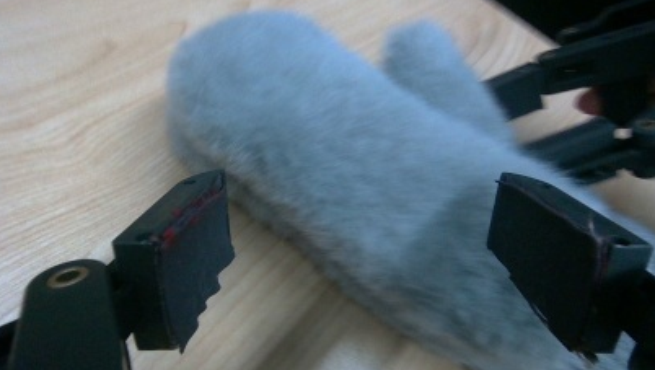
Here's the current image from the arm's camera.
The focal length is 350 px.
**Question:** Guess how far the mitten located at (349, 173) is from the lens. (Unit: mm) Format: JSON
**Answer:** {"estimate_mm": 118}

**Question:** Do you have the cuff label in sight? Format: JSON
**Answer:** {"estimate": false}

